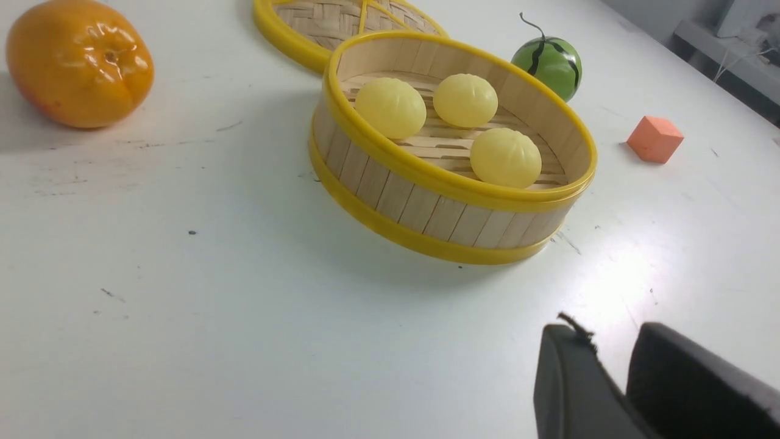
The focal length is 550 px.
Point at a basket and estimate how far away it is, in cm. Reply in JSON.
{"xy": [404, 183], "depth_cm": 35.4}
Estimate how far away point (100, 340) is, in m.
0.267
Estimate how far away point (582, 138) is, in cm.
44.3
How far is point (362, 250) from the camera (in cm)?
36.9
